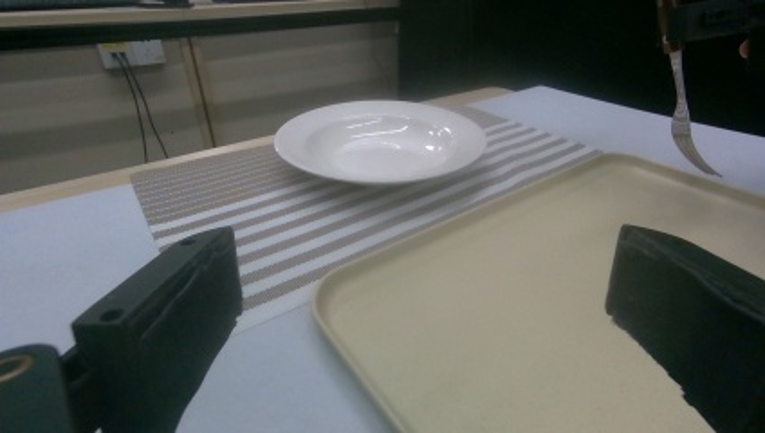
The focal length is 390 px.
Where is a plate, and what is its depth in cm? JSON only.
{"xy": [381, 141], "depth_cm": 45.2}
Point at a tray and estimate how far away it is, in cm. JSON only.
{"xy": [542, 298], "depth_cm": 25.0}
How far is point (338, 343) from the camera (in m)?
0.208
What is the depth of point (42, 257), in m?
0.286
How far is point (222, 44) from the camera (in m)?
1.360
